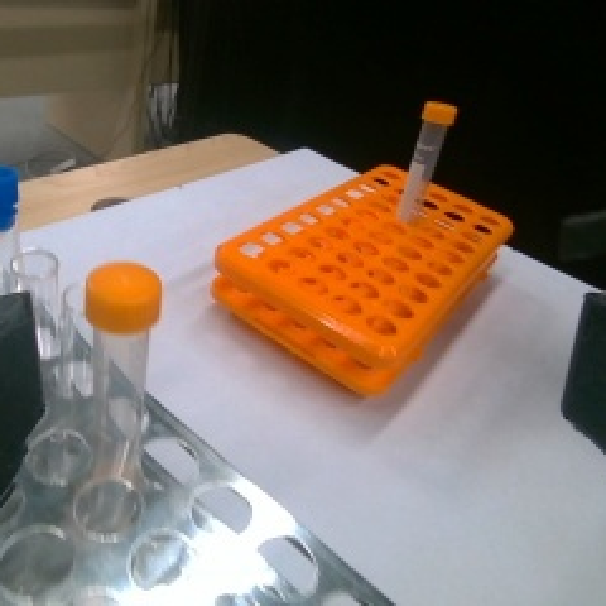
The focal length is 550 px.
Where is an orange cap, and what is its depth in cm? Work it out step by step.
Position in the image: (124, 286)
Endpoints: (87, 297), (160, 297)
Span in the image = 160 - 87 = 73 px
Physical span ~ 1.9 cm
Depth = focal length * physical span / span in the image = 550 * 1.9 / 73 = 14.3 cm
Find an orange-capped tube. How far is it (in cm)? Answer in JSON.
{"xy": [440, 112], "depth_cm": 36.3}
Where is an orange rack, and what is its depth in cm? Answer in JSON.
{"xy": [344, 281], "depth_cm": 32.4}
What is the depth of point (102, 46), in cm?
162.9
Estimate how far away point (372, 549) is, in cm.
24.3
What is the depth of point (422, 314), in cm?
31.2
